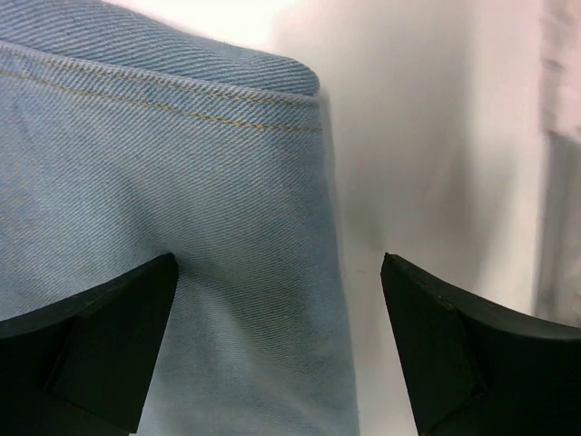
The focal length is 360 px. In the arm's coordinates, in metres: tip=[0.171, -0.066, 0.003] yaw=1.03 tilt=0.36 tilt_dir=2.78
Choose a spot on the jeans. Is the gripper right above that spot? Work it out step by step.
Jeans: at (163, 181)
Going straight down, the gripper lands at: (277, 262)
Offset right in the picture: about -0.039 m
Offset up in the picture: about 0.040 m
Picture right, in the arm's axes = (cos(yaw), sin(yaw)) = (cos(1.03), sin(1.03)) = (0.515, 0.857)
Picture up, in the arm's axes = (-sin(yaw), cos(yaw)) = (-0.857, 0.515)
Move = offset right * picture right + offset up * picture up = -0.039 * (0.515, 0.857) + 0.040 * (-0.857, 0.515) = (-0.054, -0.013) m
New position = tip + move = (0.171, -0.066) + (-0.054, -0.013) = (0.117, -0.079) m
Distance to move = sqrt((-0.054)^2 + (-0.013)^2) = 0.056 m
Lined up (within 0.02 m)? 0.056 >= 0.02, so no
